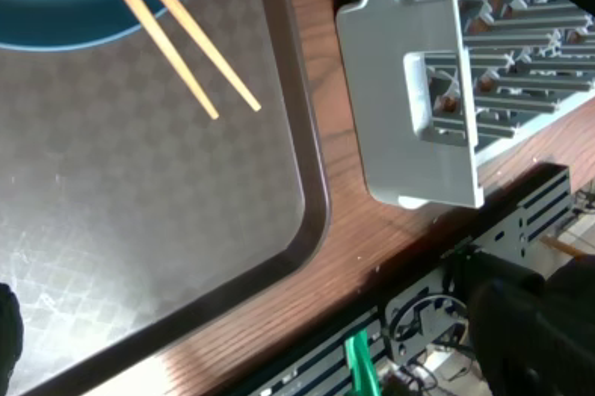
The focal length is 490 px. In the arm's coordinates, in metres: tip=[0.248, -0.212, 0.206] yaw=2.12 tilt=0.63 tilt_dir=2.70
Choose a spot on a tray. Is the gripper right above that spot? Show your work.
Tray: pixel (33, 171)
Spot straight below the gripper: (43, 151)
Error right in the image ≈ -0.005 m
Error up in the image ≈ -0.012 m
Image right, in the arm's axes = (cos(yaw), sin(yaw)) = (cos(2.12), sin(2.12)) = (-0.522, 0.853)
Image up, in the arm's axes = (-sin(yaw), cos(yaw)) = (-0.853, -0.522)
Move = error right * image right + error up * image up = -0.005 * (-0.522, 0.853) + (-0.012) * (-0.853, -0.522) = (0.013, 0.002) m
New position = tip + move = (0.248, -0.212) + (0.013, 0.002) = (0.261, -0.210) m
Length of the move = sqrt(0.013^2 + 0.002^2) = 0.013 m
Lined up (within 0.02 m)? 0.013 < 0.02, so yes
